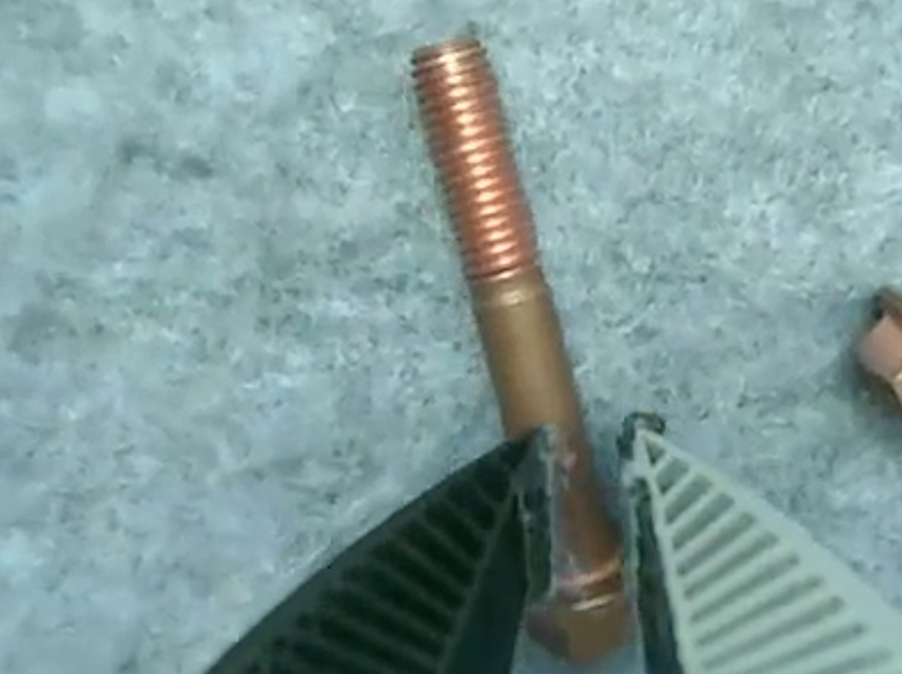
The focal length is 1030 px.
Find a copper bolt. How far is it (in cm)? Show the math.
Position in the image: (579, 622)
Endpoints: (459, 39), (590, 660)
Apparent size = √((590 − 459)² + (660 − 39)²) = 635 px
Actual size ≈ 7.7 cm
Distance from the camera = focal length × actual size ÷ apparent size = 1030 × 7.7 ÷ 635 = 12.5 cm
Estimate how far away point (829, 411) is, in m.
0.14
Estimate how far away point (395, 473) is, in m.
0.14
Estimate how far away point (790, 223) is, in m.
0.13
